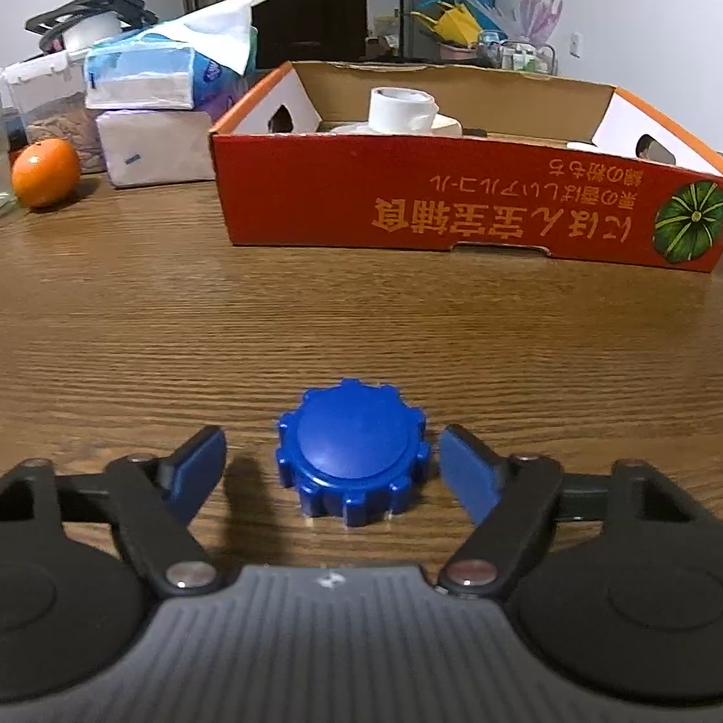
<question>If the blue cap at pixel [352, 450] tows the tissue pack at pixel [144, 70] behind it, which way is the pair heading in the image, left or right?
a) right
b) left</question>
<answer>a</answer>
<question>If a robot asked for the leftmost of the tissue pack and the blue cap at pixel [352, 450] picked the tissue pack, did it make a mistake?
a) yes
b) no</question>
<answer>b</answer>
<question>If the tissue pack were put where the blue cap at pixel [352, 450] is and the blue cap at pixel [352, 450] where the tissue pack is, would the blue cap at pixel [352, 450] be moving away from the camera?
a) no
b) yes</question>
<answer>b</answer>
